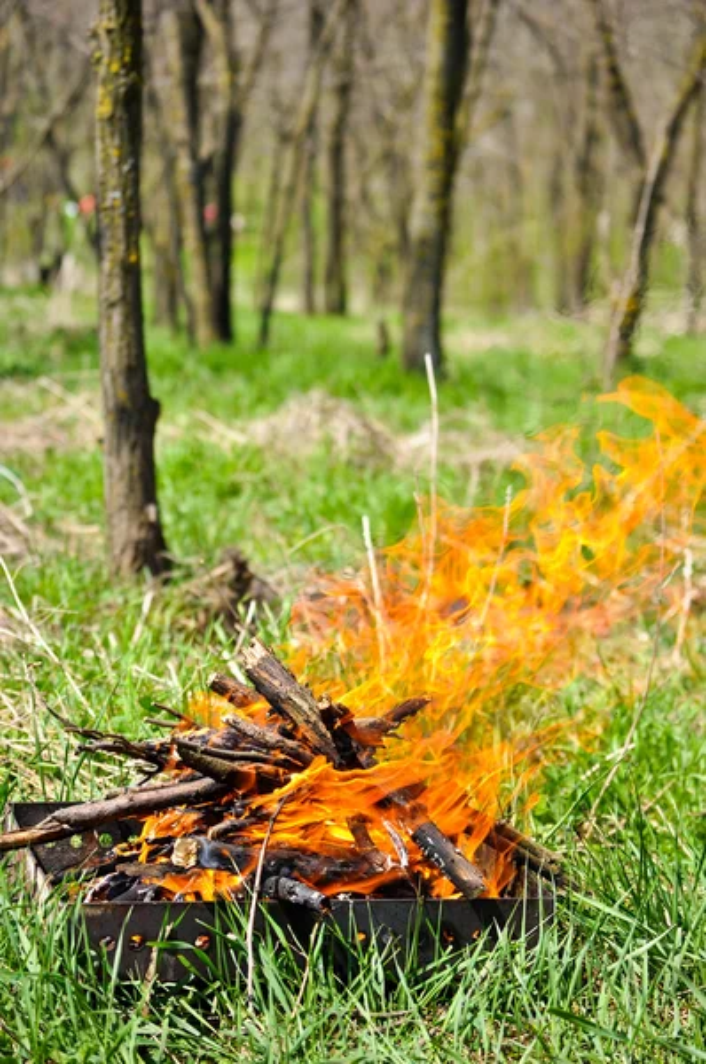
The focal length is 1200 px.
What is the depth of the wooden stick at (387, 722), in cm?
311.1
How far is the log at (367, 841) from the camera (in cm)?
285.4
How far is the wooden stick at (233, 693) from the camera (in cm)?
323.2
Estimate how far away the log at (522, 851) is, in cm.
298.6
